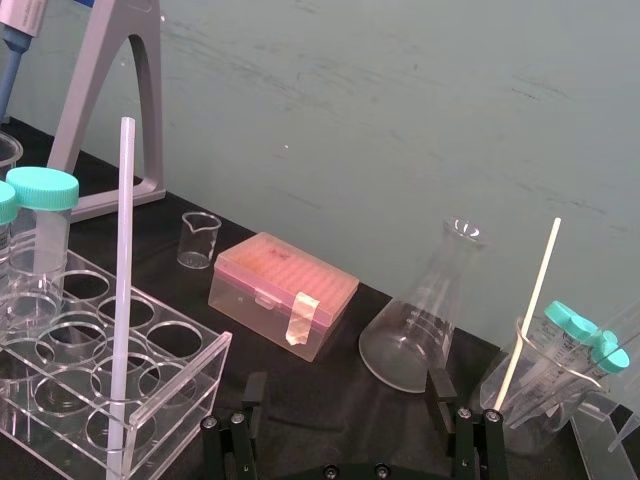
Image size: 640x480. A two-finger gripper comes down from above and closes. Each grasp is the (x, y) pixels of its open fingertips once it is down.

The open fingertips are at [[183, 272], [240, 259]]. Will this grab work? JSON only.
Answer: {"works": false, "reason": "misses"}

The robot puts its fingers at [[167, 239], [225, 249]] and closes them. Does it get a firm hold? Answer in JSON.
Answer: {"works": true}

